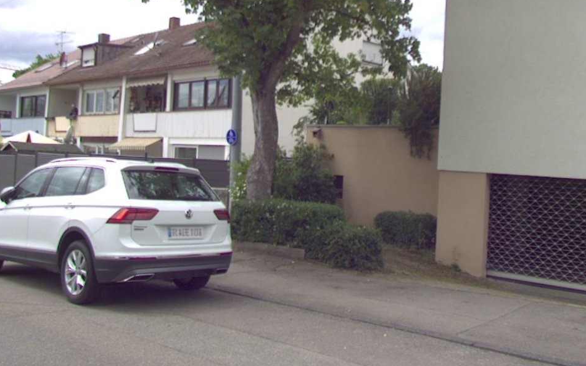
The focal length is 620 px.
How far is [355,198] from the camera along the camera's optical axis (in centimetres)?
1593

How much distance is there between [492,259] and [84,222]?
8.65m

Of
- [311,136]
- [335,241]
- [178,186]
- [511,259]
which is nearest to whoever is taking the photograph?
[178,186]

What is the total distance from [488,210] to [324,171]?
13.9 ft

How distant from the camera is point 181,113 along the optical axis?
25708mm

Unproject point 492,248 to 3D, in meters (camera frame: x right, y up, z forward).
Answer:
(4.08, -1.29, 12.82)

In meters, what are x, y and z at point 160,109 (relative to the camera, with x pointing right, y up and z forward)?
(-5.83, 3.14, 26.80)

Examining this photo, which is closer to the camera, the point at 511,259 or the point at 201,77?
the point at 511,259

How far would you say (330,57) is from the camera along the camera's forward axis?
14.4 m

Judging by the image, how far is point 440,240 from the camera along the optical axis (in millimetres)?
13252

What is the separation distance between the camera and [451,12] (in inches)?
510

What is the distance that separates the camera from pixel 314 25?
11220 mm

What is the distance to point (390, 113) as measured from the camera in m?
15.8

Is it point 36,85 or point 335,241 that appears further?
point 36,85

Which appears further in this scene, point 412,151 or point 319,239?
point 412,151

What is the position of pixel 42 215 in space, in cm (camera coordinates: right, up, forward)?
(-305, -39, 744)

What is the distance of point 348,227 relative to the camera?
32.0 feet

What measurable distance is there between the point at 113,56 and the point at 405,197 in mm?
23215

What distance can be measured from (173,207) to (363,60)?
29.9 ft

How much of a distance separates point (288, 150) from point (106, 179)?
18.3 meters

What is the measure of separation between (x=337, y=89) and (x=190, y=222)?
369 inches

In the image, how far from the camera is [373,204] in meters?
15.6

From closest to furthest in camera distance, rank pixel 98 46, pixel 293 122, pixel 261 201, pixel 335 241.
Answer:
pixel 335 241 < pixel 261 201 < pixel 293 122 < pixel 98 46
